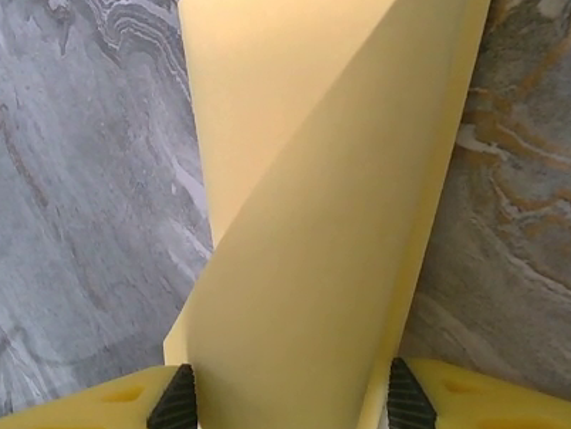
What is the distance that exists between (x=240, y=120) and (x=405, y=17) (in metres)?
0.044

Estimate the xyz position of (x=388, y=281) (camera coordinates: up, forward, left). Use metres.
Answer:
(-0.011, 0.091, -0.017)

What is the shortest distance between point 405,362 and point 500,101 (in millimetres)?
42

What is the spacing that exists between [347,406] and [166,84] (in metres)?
0.086

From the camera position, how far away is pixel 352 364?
0.099 m

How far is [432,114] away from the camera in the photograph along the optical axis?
0.257ft

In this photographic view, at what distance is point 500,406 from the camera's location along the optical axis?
0.241ft

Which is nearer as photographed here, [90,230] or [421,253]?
[421,253]

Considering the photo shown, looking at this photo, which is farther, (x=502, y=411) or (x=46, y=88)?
(x=46, y=88)

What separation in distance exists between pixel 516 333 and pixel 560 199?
2.1 centimetres

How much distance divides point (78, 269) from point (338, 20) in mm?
158

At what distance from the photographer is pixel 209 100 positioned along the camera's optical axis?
0.391 ft

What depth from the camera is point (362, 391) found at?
0.332 feet

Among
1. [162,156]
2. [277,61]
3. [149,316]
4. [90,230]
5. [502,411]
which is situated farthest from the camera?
[90,230]

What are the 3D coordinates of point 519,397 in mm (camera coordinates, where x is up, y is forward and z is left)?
(-25, 76, -32)

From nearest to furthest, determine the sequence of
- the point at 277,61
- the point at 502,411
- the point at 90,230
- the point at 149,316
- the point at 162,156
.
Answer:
the point at 502,411 < the point at 277,61 < the point at 162,156 < the point at 149,316 < the point at 90,230

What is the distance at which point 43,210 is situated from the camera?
224mm

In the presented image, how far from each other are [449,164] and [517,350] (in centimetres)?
2.9

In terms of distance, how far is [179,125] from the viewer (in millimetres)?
136

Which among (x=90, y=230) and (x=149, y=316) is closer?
(x=149, y=316)

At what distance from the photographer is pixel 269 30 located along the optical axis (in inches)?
3.94

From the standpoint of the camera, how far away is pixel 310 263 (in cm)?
9.3

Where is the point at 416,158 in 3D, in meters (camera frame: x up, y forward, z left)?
(0.008, 0.081, -0.019)
